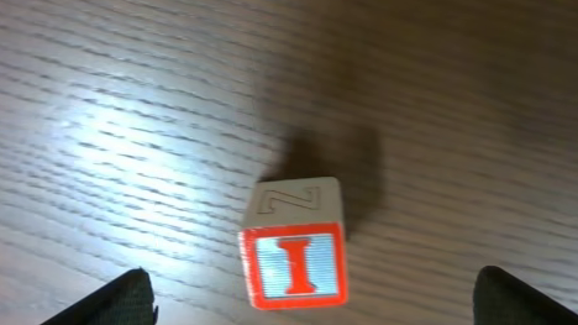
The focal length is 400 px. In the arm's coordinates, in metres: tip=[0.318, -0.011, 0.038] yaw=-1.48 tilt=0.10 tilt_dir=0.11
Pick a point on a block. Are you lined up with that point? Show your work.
Block: pixel (293, 252)
Where the gripper would land: (307, 246)
Offset right in the picture ≈ -0.004 m
Offset up in the picture ≈ -0.002 m
Picture right, in the arm's axes = (cos(yaw), sin(yaw)) = (cos(-1.48), sin(-1.48)) = (0.091, -0.996)
Picture up, in the arm's axes = (-sin(yaw), cos(yaw)) = (0.996, 0.091)
Move = offset right × picture right + offset up × picture up = -0.004 × (0.091, -0.996) + (-0.002) × (0.996, 0.091) = (-0.002, 0.004) m
Target = tip + move = (0.318, -0.011) + (-0.002, 0.004) = (0.316, -0.007) m
Length of the move = √((-0.002)² + 0.004²) = 0.004 m
Lined up (within 0.02 m)? 0.004 < 0.02, so yes
